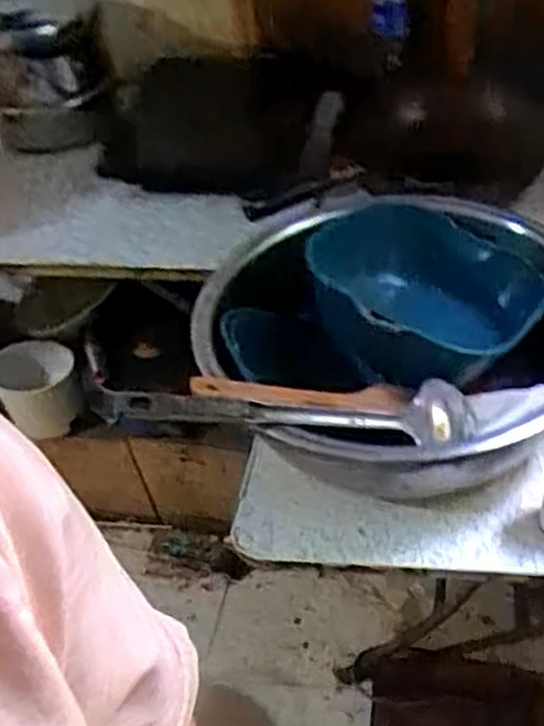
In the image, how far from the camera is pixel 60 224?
1.456 metres

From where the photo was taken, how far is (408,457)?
26.00 inches

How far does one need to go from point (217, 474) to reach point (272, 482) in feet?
2.683

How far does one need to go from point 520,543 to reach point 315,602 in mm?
940

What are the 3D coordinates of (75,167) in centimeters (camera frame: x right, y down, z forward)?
(-29.5, -29.1, 141.0)

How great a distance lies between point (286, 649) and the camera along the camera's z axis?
154.2cm

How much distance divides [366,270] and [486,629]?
88.1cm

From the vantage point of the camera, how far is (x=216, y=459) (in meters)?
1.625

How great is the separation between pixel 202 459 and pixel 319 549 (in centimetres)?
89.7

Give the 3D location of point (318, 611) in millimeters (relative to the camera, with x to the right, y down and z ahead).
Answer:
(93, 519, 1566)

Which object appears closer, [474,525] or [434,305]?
[474,525]

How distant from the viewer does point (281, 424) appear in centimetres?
70.3

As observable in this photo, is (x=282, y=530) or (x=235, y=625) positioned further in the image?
(x=235, y=625)

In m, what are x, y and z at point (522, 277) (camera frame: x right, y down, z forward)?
(0.291, -0.099, 0.900)

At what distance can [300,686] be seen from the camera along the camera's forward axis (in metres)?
1.437

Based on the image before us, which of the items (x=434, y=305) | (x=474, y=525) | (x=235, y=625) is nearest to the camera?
(x=474, y=525)

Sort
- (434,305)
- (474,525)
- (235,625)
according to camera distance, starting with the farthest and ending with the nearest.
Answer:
(235,625)
(434,305)
(474,525)

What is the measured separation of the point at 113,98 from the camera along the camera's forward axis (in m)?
1.521

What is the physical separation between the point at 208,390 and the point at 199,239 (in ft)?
1.895

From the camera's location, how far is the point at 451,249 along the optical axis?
3.144 ft

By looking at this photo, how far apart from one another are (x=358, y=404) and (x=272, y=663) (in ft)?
3.212

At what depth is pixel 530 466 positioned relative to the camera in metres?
0.792
